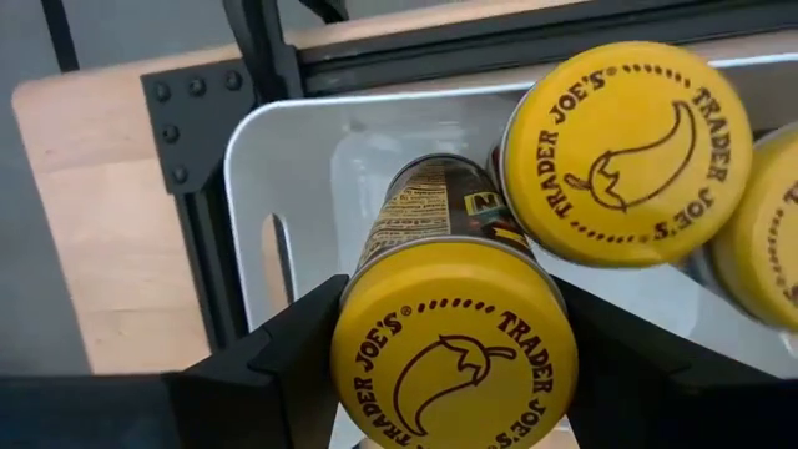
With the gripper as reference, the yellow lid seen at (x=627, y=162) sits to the right.
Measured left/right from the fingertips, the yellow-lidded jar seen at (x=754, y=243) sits 63 millimeters to the right.
